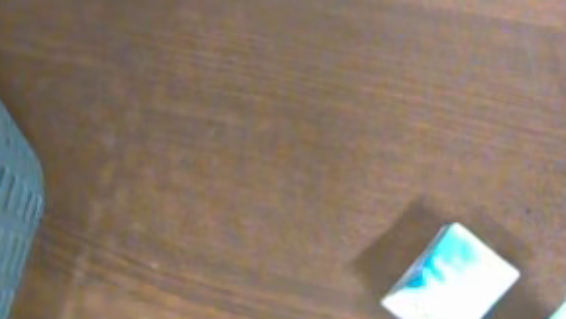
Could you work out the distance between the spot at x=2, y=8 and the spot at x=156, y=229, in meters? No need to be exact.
0.24 m.
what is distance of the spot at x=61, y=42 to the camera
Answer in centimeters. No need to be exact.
52 cm.
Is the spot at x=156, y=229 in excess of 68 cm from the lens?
No.
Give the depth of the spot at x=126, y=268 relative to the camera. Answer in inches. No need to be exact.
19 in.
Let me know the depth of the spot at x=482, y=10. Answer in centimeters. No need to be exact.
54 cm.
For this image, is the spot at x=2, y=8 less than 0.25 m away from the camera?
No.
